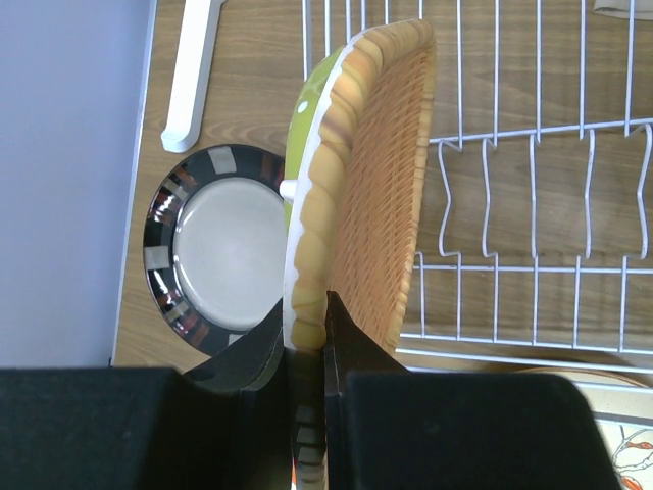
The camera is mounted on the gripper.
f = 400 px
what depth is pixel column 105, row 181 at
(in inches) 19.2 inches
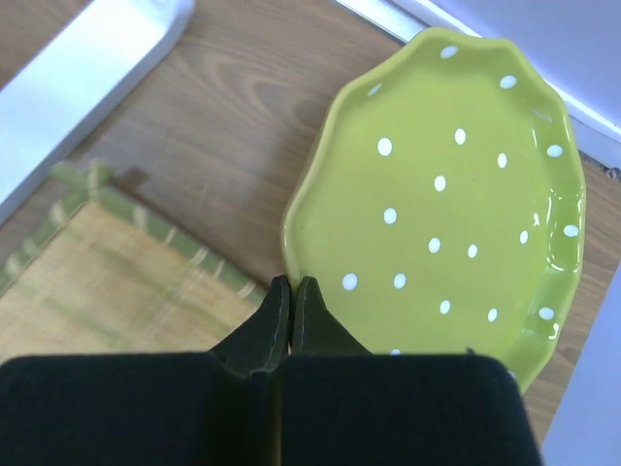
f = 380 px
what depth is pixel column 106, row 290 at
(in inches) 7.2 inches
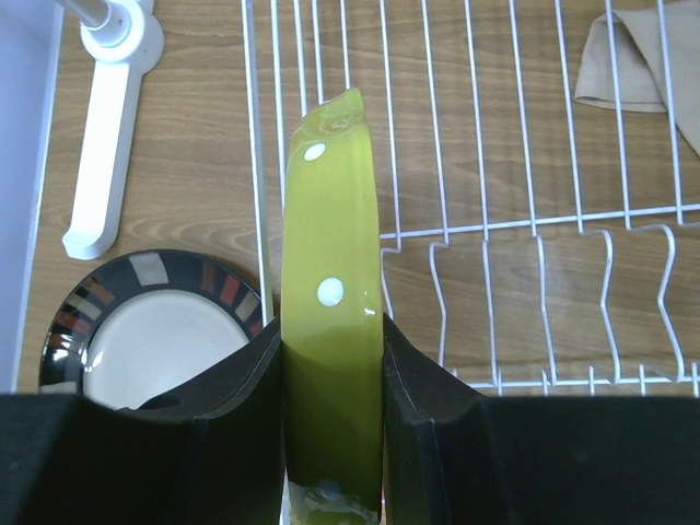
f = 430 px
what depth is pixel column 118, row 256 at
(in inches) 13.3 inches
